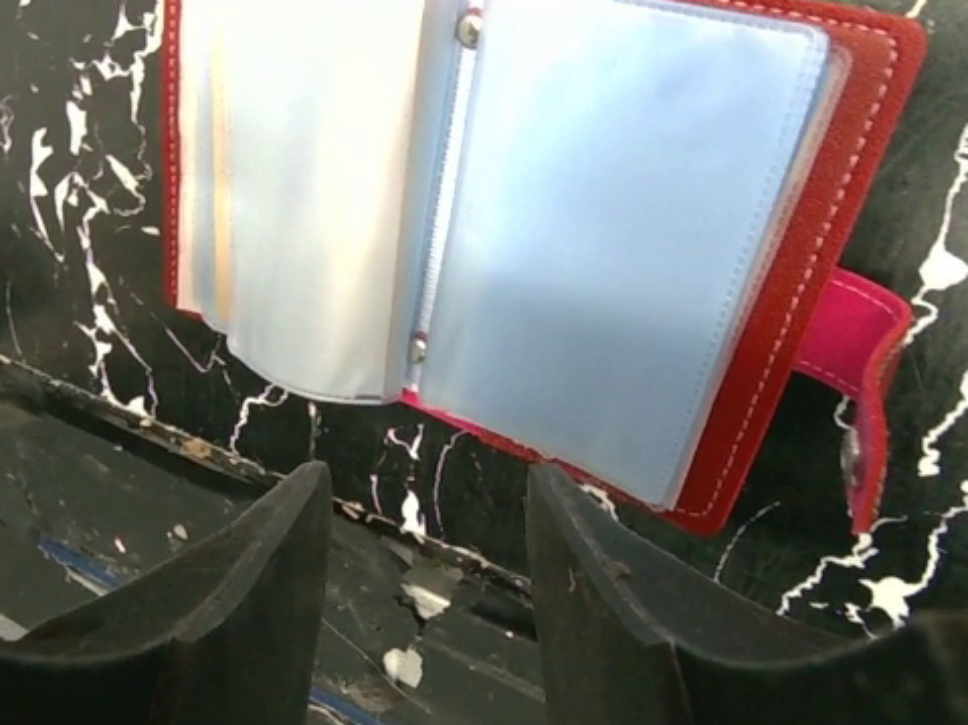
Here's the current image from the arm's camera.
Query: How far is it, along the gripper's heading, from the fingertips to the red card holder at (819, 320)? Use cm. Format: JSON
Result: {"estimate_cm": 2.3}
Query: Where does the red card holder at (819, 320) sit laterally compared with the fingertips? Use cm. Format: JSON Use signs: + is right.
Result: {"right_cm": 7.4}
